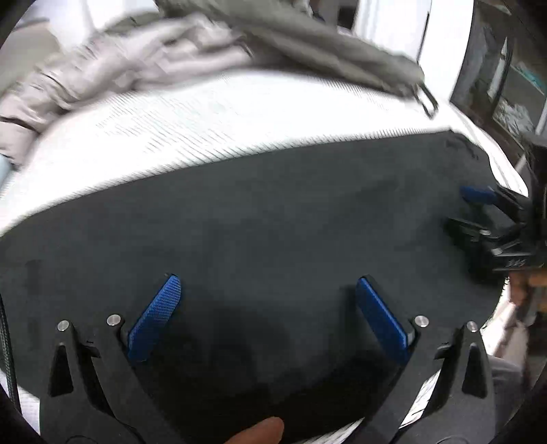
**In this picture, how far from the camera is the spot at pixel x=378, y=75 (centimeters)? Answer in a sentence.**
The spot at pixel x=378, y=75 sits 43.0 cm from the camera.

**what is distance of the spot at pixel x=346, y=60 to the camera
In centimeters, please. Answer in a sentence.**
In camera coordinates, the spot at pixel x=346, y=60 has a depth of 40.8 cm.

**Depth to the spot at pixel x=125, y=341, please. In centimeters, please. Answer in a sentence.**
From where the picture was taken, the spot at pixel x=125, y=341 is about 5.6 cm away.

